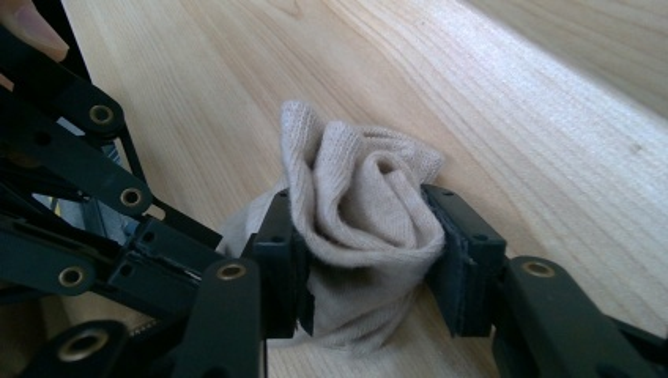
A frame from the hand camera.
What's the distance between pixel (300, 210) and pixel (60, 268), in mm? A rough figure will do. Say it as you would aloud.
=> Sixty millimetres
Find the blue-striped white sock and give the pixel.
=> No blue-striped white sock visible
